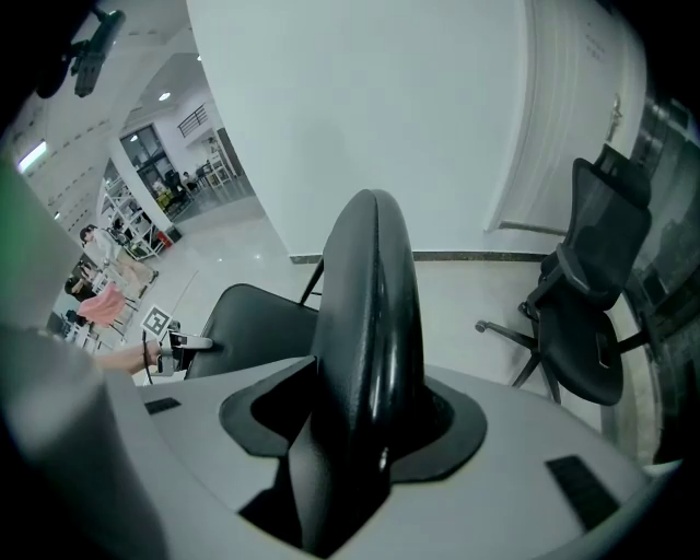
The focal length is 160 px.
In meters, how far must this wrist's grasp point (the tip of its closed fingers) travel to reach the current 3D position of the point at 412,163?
0.862

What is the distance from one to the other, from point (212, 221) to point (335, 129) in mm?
2951

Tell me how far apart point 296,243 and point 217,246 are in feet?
5.164

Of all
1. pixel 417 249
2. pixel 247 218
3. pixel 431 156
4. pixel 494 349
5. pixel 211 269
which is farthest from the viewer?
pixel 247 218

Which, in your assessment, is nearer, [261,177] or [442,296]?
[261,177]

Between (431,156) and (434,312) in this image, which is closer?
(431,156)

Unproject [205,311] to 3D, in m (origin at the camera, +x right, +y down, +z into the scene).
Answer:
(-1.337, 0.310, 1.202)

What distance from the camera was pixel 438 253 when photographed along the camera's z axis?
1069mm

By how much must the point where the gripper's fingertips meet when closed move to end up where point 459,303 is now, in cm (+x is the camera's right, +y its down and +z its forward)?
(66.6, 10.8, 79.5)

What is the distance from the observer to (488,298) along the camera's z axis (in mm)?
879

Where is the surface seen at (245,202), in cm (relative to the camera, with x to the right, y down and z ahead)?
(-154.1, -107.8, 204.3)

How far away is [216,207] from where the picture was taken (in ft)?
7.109

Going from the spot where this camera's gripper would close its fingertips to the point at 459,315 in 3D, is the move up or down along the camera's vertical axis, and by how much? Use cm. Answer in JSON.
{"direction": "down", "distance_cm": 17.2}

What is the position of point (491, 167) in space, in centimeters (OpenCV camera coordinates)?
(68.8, -53.9, 58.1)

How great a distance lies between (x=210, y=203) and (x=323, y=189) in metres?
3.089

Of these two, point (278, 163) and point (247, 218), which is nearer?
point (278, 163)

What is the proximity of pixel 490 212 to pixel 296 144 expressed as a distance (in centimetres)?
110.4

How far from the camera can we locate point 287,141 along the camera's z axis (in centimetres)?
62.9

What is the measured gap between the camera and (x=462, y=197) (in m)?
0.746

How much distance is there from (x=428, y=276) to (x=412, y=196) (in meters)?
0.531

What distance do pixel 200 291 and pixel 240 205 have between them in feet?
4.609

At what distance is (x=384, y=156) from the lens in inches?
26.07

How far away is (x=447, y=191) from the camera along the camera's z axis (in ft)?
2.431

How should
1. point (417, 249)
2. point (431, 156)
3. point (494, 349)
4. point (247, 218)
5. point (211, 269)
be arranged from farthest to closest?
point (247, 218) > point (211, 269) > point (417, 249) > point (494, 349) > point (431, 156)

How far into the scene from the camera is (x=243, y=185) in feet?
8.303

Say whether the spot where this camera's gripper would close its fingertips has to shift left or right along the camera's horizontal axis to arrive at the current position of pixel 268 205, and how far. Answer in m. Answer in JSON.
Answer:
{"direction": "left", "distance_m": 0.516}

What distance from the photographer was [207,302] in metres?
1.261
